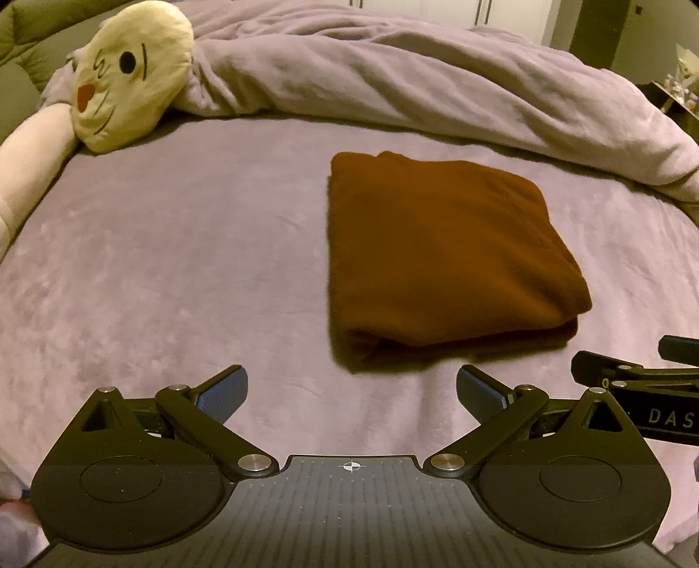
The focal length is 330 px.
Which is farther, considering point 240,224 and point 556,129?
point 556,129

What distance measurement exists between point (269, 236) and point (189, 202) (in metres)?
0.13

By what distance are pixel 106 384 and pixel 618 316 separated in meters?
0.53

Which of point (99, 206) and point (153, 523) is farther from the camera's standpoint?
point (99, 206)

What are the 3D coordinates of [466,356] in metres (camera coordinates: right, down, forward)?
(0.100, 0.058, 0.264)

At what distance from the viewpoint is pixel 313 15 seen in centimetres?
51.4

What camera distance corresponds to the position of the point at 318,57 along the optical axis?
0.43 m

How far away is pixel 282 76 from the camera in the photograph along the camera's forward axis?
434 millimetres

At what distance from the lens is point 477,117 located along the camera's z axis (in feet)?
1.41

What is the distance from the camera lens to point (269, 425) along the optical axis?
232 millimetres

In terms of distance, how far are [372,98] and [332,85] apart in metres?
0.07

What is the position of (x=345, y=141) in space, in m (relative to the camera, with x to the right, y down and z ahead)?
(-0.005, -0.214, 0.445)

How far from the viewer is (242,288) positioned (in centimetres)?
30.1

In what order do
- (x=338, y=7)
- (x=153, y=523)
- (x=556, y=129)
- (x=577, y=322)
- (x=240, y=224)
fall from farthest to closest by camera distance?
(x=338, y=7) → (x=556, y=129) → (x=240, y=224) → (x=577, y=322) → (x=153, y=523)

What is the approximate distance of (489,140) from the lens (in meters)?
0.45

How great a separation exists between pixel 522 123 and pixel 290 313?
0.46 metres

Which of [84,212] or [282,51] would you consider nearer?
[84,212]

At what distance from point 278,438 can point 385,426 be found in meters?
0.08

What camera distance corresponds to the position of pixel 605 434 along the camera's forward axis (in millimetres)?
57

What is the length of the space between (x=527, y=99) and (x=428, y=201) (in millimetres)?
328

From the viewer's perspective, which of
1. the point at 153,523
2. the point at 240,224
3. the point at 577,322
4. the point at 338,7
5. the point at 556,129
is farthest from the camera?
the point at 338,7

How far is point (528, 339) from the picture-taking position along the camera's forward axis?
0.26 m

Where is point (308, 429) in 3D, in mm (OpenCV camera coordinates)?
(-31, 107, 232)
